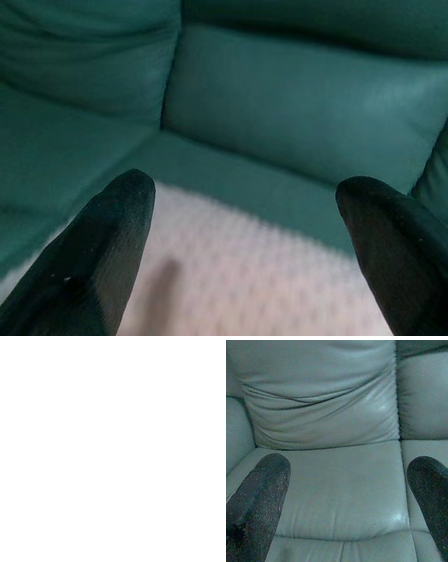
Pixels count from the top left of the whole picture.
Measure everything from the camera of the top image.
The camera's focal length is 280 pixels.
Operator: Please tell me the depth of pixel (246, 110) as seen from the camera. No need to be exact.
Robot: About 0.58 m
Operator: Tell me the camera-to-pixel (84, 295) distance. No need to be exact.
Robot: About 0.06 m
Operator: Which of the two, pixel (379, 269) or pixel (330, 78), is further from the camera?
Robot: Pixel (330, 78)
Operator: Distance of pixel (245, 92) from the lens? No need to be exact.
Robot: About 0.57 m
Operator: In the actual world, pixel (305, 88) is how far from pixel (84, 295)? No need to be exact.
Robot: About 0.55 m
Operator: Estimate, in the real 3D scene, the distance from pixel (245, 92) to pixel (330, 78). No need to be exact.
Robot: About 0.16 m
